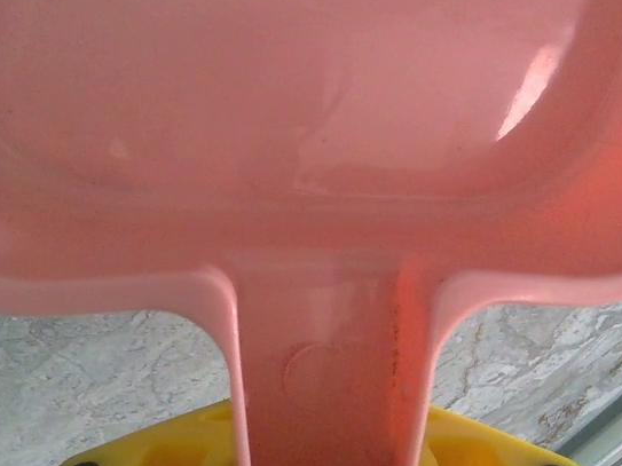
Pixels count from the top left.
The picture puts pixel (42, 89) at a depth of 8 centimetres.
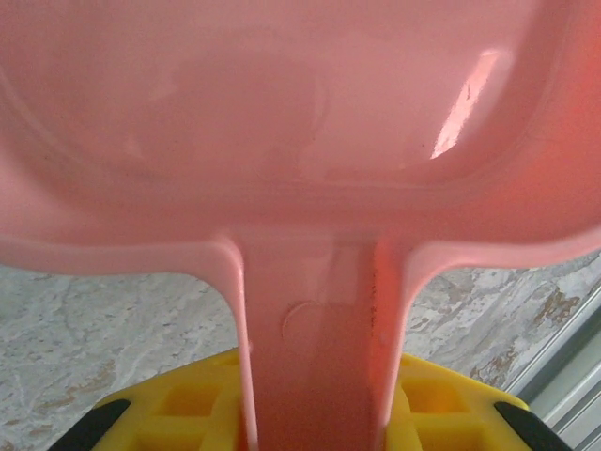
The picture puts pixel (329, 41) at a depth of 8 centimetres.
